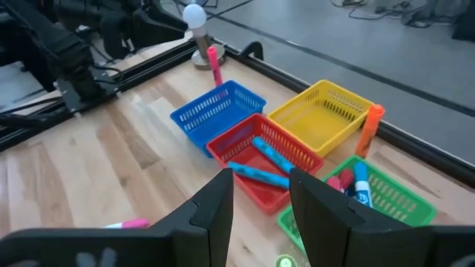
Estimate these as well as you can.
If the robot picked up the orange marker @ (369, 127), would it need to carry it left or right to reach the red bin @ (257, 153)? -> Left
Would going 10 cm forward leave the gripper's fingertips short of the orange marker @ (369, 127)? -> Yes
